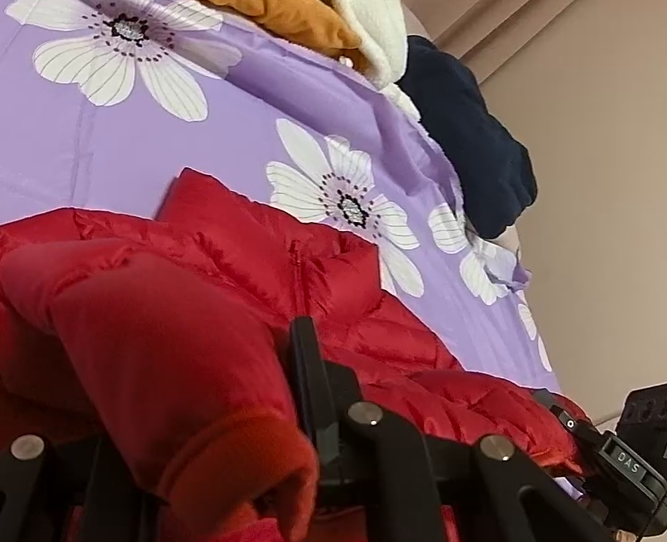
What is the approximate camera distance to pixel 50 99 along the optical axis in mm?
239

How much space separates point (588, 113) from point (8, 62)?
1455 mm

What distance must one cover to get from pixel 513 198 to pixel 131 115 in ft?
1.915

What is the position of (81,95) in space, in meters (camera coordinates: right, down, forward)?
(-0.187, -0.130, 0.262)

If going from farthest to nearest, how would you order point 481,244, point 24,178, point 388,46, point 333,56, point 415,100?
1. point 481,244
2. point 415,100
3. point 388,46
4. point 333,56
5. point 24,178

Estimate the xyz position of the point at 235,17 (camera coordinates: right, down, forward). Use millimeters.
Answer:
(-95, -261, 380)

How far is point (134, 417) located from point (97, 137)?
0.266 m

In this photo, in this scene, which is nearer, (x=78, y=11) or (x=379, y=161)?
(x=78, y=11)

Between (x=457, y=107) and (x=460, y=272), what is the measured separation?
24.7 cm

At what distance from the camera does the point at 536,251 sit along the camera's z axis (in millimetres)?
1192

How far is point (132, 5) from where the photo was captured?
0.315 meters

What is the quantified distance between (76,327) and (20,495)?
3.5 cm

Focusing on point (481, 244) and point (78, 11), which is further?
point (481, 244)

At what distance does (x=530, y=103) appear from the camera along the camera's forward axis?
131.5 cm

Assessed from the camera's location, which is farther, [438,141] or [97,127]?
[438,141]

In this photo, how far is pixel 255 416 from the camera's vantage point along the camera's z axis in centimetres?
6.3

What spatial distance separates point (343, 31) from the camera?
43.2cm

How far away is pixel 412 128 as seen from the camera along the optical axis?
21.24 inches

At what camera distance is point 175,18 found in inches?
13.39

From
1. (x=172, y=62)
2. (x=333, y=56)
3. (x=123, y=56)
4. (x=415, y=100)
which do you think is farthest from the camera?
(x=415, y=100)

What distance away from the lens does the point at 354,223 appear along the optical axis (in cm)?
46.1

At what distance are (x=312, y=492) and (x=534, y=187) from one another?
772 mm

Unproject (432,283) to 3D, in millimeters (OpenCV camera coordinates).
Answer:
(124, 18, 529)
